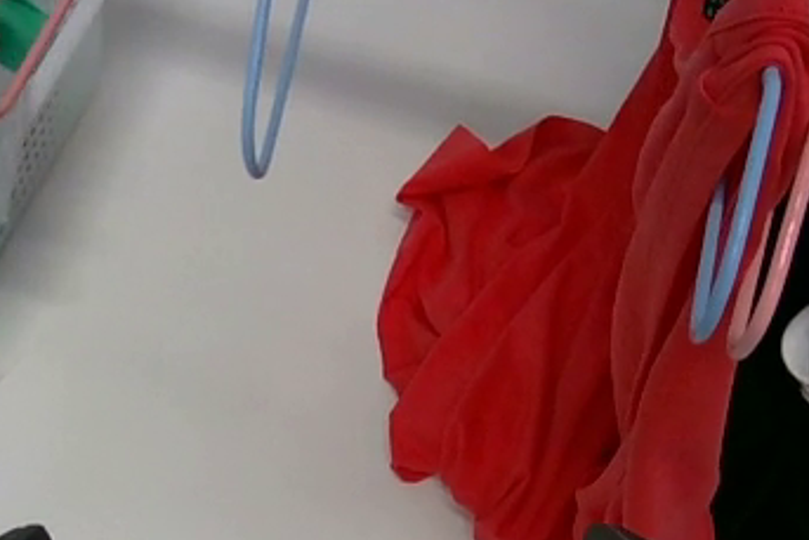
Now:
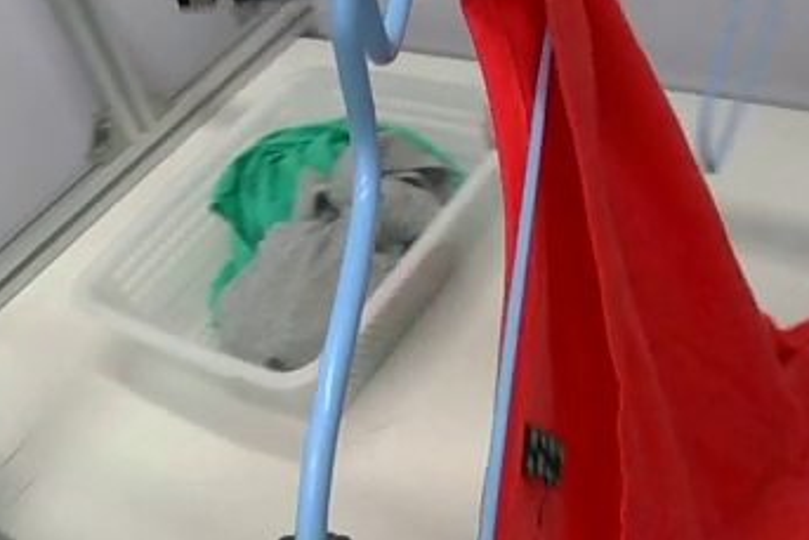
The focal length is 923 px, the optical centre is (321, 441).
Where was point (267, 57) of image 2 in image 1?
out of view
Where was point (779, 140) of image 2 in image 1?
out of view
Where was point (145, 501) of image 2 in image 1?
out of view
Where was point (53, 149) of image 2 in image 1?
out of view
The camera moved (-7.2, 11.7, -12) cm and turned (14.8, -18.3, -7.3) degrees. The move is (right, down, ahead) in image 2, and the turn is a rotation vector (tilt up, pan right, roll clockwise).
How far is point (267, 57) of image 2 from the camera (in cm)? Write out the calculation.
Same point in image 1: out of view, so can't triangulate
Depth ≈ 112.1 cm
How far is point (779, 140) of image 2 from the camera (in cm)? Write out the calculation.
Same point in image 1: out of view, so can't triangulate
Depth ≈ 81.3 cm
